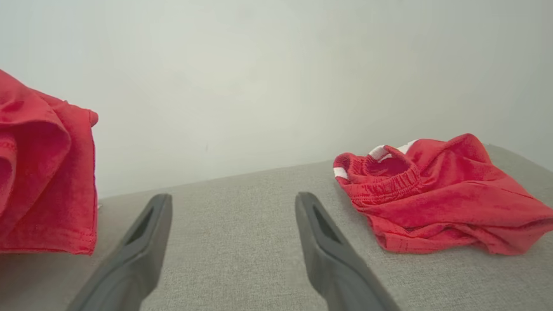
more remote of pixel x=476, y=96 and pixel x=477, y=282: pixel x=476, y=96
pixel x=51, y=181 camera depth: 21.0 centimetres
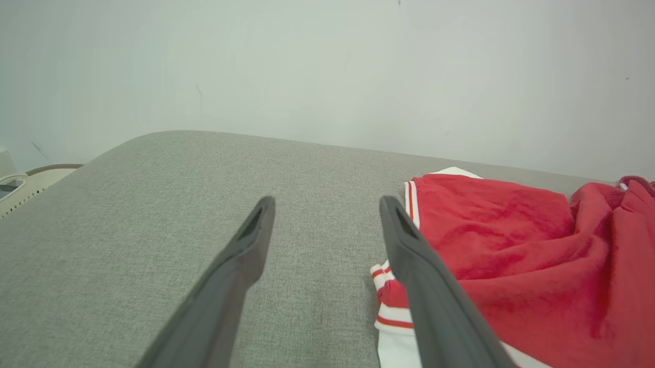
more remote of pixel x=289, y=94 and pixel x=373, y=249: pixel x=289, y=94
pixel x=479, y=207 camera depth: 29.5 centimetres
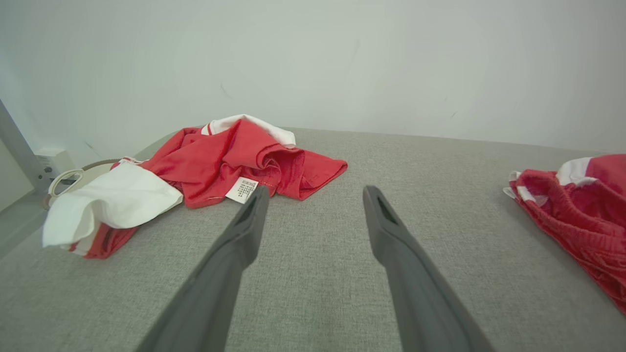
more remote of pixel x=462, y=143 and pixel x=123, y=227: pixel x=462, y=143
pixel x=125, y=222 camera depth: 20.2 centimetres
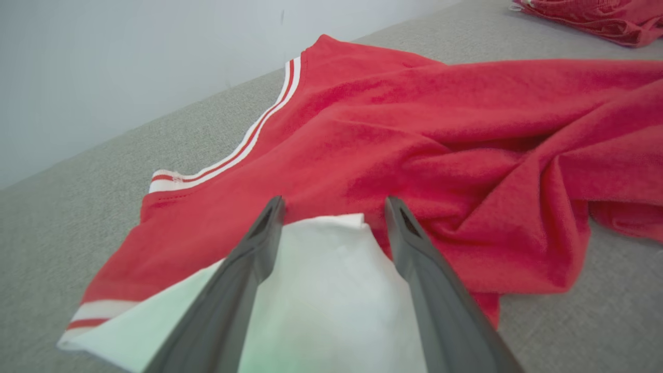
more remote of pixel x=130, y=34 and pixel x=590, y=342: pixel x=130, y=34
pixel x=531, y=50 camera depth: 27.0 centimetres
